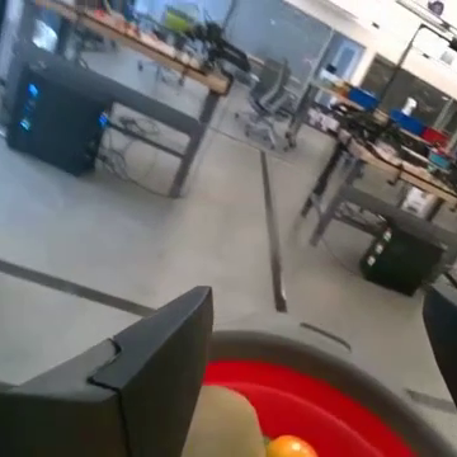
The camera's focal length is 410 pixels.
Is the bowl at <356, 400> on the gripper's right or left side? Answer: Right
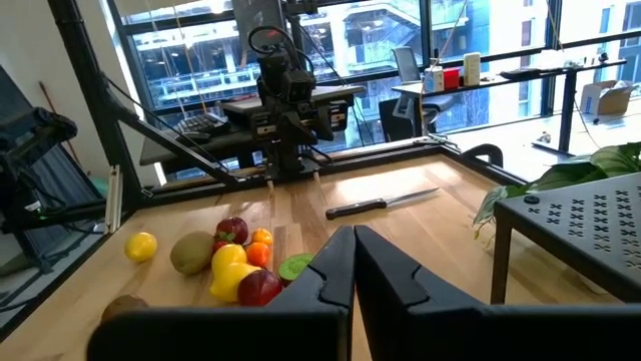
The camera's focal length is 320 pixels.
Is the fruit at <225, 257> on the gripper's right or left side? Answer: Left
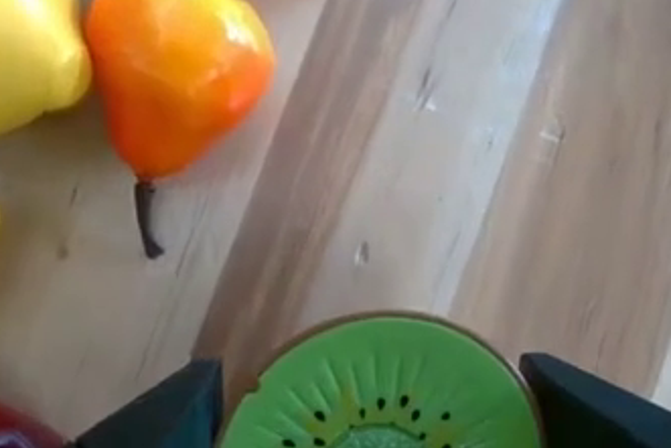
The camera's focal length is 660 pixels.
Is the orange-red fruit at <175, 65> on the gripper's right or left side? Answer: Left
